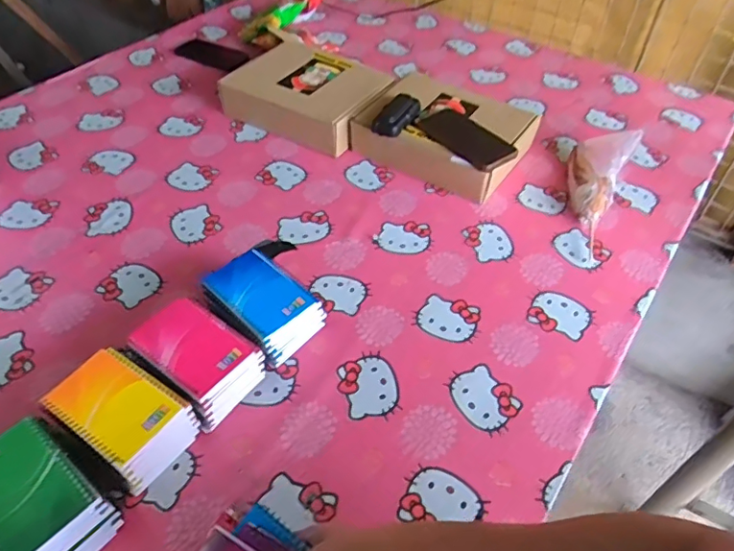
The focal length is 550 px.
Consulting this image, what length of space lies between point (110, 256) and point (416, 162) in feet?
1.68

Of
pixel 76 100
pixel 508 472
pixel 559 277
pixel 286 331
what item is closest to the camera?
pixel 508 472

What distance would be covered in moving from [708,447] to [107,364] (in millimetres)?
1246

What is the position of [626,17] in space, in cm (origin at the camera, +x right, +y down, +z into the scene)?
(64.9, -64.5, 136.5)

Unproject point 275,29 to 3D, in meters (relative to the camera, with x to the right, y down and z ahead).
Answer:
(-0.208, -0.561, 1.244)

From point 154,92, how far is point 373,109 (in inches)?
20.28

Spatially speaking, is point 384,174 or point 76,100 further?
point 76,100

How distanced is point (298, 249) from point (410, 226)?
18.4 cm

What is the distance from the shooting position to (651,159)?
1062mm

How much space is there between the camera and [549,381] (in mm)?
675

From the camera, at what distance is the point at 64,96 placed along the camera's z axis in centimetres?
114.4

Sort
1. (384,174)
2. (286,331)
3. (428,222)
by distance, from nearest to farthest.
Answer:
(286,331), (428,222), (384,174)

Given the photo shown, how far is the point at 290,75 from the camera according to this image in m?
1.05

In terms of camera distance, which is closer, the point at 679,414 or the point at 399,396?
the point at 399,396

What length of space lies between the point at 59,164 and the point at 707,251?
1.57 metres

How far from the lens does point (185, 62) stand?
1258mm

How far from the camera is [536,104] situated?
3.790ft

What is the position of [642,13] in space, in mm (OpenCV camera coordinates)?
(675, -641, 1337)

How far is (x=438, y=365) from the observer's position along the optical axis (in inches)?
27.48

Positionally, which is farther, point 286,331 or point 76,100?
point 76,100

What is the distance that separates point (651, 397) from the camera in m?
1.75

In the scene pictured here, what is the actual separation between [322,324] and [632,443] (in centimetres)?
135.2

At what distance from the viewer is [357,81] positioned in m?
1.06
